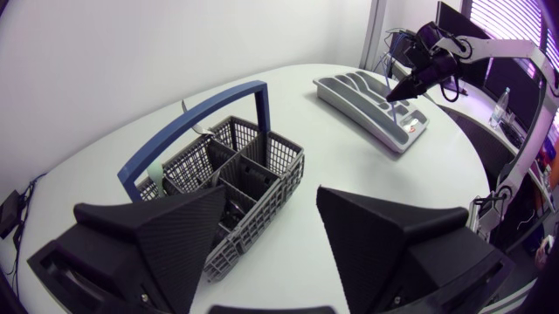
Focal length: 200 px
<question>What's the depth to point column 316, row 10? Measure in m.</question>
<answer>0.776 metres.</answer>
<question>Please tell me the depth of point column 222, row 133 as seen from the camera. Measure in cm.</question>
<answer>34.2 centimetres.</answer>
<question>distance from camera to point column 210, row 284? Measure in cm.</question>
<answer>23.4 centimetres.</answer>
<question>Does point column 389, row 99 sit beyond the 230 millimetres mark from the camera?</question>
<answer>Yes.</answer>
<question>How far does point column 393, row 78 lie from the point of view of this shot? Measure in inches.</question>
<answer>48.7 inches.</answer>
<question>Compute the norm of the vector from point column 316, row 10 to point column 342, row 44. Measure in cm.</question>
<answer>35.3 centimetres.</answer>
